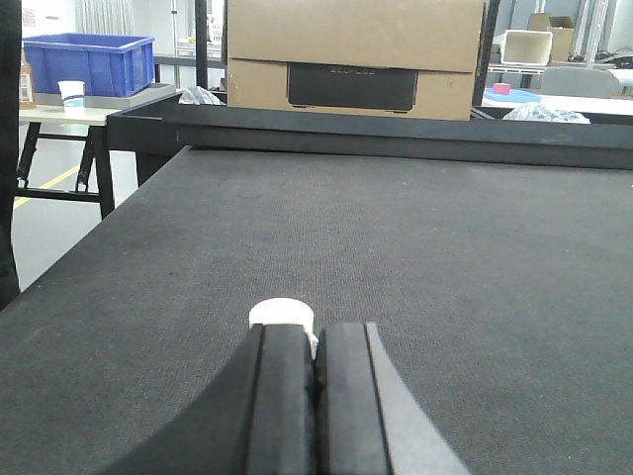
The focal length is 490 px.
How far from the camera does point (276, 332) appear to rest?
0.10 meters

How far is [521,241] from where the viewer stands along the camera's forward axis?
594mm

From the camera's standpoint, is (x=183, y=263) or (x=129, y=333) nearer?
(x=129, y=333)

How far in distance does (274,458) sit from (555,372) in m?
0.36

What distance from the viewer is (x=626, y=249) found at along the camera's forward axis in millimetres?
584

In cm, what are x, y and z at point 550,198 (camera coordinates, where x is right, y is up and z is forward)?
(37.5, 2.7, 75.3)

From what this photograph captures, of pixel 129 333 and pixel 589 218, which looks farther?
pixel 589 218

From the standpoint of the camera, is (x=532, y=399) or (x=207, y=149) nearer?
(x=532, y=399)

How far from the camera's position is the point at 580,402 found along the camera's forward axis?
1.105 ft

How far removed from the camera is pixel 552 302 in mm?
460

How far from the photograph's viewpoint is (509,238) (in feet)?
1.98

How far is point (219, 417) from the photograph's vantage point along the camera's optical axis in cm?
7.6

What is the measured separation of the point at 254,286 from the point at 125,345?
0.433ft

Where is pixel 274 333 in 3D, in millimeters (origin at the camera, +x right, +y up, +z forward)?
(-6, -24, 98)

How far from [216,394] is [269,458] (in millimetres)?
18

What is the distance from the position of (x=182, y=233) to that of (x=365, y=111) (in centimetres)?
52.0

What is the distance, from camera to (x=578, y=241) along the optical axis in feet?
1.97
